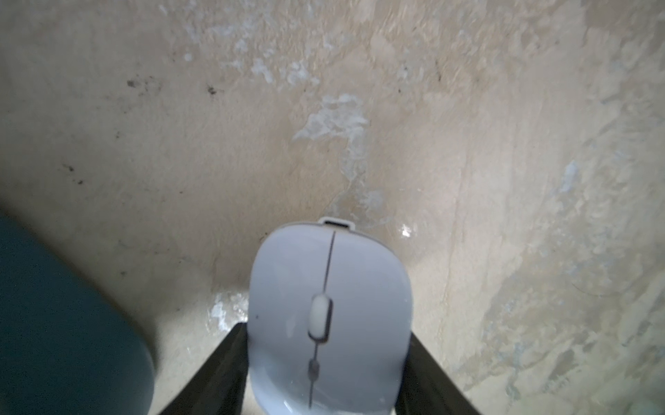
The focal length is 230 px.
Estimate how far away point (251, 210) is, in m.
0.095
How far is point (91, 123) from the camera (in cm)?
8.0
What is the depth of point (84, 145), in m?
0.081
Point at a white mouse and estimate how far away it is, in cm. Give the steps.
Pixel: (331, 303)
Edges: (248, 316), (411, 316)
Size in the image = 411 - 248 = 163 px
Actual size: about 5.5 cm
Distance from the camera = focal length * actual size / size in the image = 230 * 5.5 / 163 = 7.8 cm
